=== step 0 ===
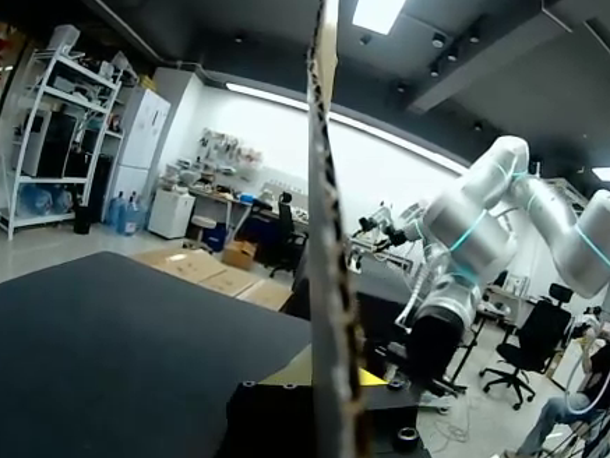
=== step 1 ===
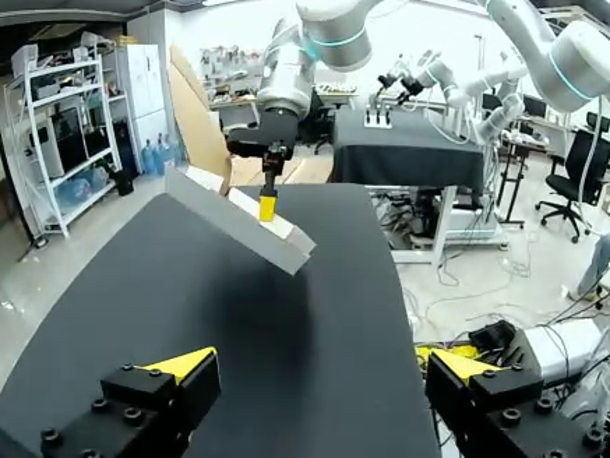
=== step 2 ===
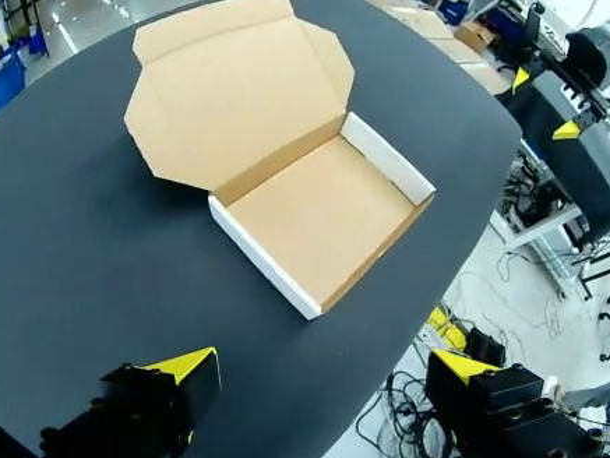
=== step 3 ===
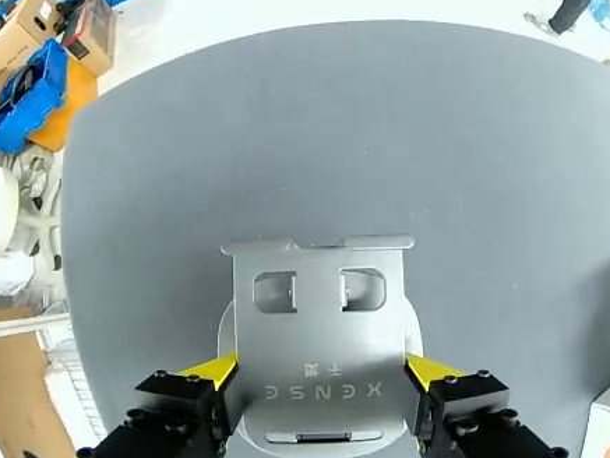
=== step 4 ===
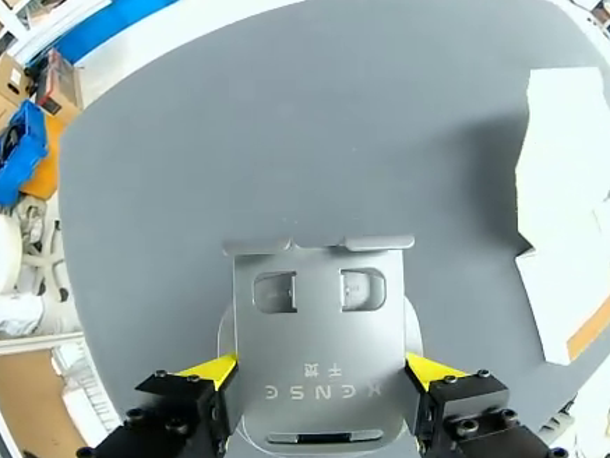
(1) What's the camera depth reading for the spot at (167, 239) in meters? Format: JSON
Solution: {"value_m": 0.29}
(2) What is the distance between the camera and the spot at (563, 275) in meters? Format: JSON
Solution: {"value_m": 0.26}
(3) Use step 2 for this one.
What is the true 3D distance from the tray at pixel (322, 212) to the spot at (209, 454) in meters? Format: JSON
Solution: {"value_m": 0.26}
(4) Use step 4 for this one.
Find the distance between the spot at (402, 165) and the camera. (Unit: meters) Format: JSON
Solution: {"value_m": 0.30}
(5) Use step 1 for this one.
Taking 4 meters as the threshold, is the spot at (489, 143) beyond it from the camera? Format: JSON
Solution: {"value": false}
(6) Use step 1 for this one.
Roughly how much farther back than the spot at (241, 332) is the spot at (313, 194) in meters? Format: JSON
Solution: {"value_m": 0.39}
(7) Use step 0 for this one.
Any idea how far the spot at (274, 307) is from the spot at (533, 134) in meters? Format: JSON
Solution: {"value_m": 4.70}
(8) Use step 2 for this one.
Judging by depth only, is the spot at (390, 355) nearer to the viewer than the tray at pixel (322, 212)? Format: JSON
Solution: {"value": true}
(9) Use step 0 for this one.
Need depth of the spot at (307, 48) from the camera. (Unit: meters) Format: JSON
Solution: {"value_m": 4.01}
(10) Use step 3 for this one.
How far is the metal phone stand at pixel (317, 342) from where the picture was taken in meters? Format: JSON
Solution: {"value_m": 0.09}
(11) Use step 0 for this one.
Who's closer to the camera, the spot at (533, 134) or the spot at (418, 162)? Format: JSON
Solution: {"value": "spot at (533, 134)"}
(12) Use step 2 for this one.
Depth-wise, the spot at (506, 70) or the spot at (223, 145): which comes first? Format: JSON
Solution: {"value": "spot at (223, 145)"}
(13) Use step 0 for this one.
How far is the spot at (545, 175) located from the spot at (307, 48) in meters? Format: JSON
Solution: {"value_m": 4.62}
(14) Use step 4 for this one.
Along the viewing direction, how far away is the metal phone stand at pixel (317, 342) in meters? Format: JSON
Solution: {"value_m": 0.09}
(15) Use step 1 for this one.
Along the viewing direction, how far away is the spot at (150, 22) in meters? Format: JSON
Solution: {"value_m": 3.48}
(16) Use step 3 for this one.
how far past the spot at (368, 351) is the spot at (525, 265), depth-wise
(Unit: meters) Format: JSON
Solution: {"value_m": 0.10}
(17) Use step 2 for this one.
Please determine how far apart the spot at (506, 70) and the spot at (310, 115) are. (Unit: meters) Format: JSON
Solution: {"value_m": 3.96}
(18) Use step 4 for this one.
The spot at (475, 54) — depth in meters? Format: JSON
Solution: {"value_m": 0.33}
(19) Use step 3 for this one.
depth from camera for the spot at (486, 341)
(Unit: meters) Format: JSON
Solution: {"value_m": 0.19}
